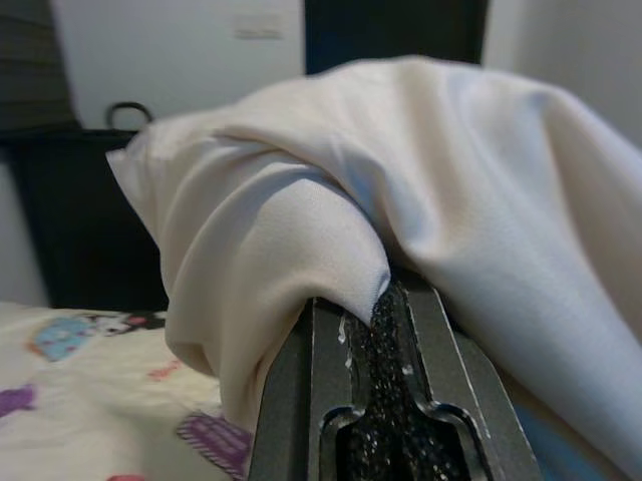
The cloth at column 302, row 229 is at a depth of 8.4 centimeters.
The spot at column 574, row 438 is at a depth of 7.2 centimeters.
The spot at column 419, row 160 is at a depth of 9.8 centimeters.
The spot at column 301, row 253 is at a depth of 8.2 centimeters.
